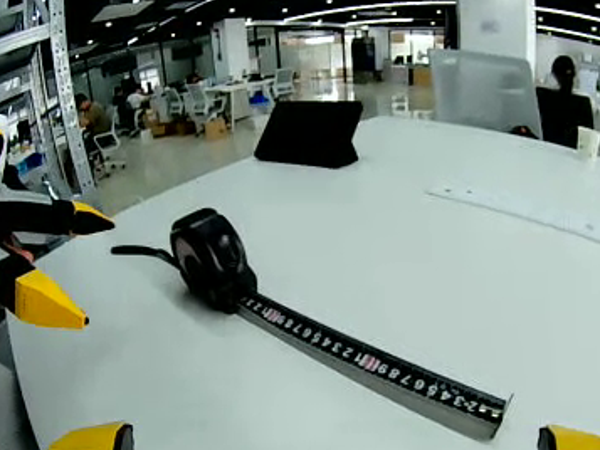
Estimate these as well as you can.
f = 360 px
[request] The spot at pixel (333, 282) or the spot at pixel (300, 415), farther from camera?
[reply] That's the spot at pixel (333, 282).
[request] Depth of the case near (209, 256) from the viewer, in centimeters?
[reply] It's 30.4 centimeters away.
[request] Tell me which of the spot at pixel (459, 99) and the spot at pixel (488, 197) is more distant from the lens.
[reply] The more distant is the spot at pixel (459, 99).
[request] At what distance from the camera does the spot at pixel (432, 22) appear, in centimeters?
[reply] About 487.9 centimeters from the camera.
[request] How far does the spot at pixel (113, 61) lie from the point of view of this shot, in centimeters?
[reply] Looks like 537.3 centimeters.
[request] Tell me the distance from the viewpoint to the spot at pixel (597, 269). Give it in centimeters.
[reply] That's 29.5 centimeters.
